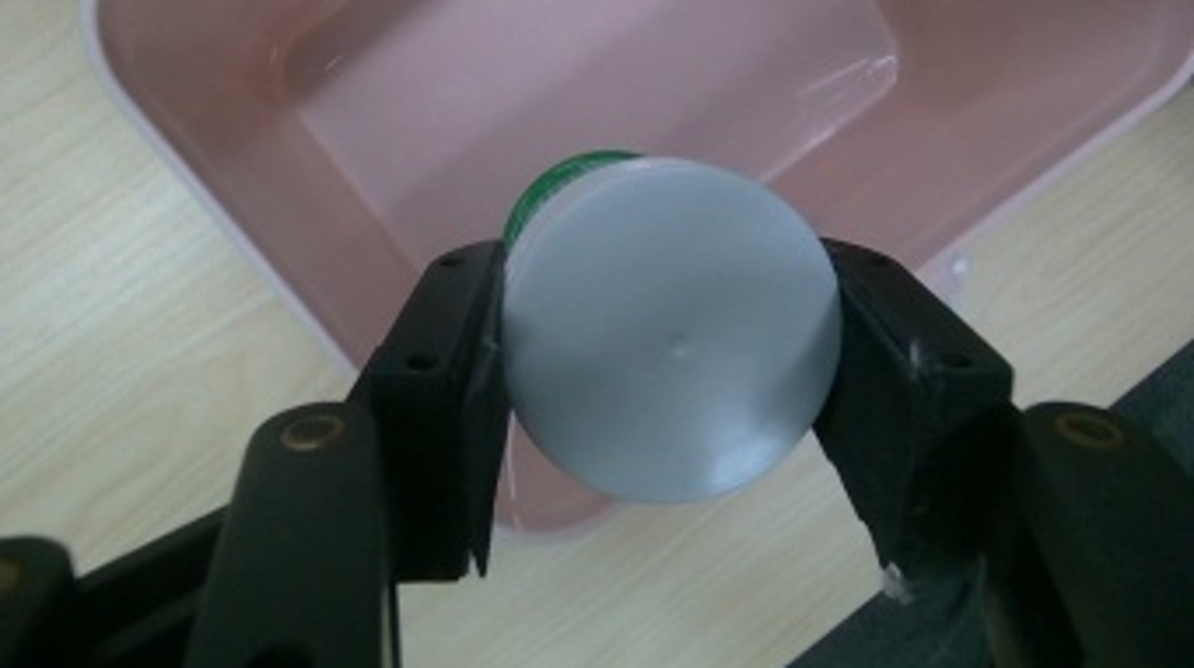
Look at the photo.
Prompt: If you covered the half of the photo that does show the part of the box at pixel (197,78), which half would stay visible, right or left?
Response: right

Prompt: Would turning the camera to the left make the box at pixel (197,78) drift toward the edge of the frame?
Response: no

